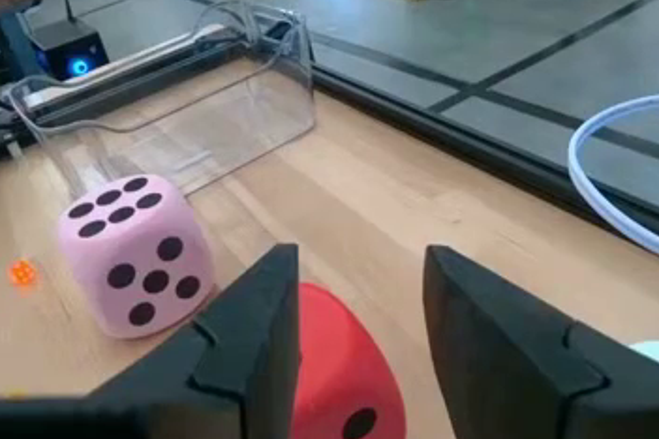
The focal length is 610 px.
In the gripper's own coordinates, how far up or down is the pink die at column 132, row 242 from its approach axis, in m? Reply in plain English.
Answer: Go 0.114 meters down.
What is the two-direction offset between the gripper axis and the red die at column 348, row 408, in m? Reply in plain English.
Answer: It's 0.004 meters right and 0.117 meters down in the gripper's frame.
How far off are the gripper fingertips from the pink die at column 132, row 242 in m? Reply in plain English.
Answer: My estimate: 0.282 meters.
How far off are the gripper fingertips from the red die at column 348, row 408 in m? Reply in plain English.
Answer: My estimate: 0.151 meters.
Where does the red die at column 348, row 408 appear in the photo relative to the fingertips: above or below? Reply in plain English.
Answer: In the photo, the red die at column 348, row 408 is below the fingertips.
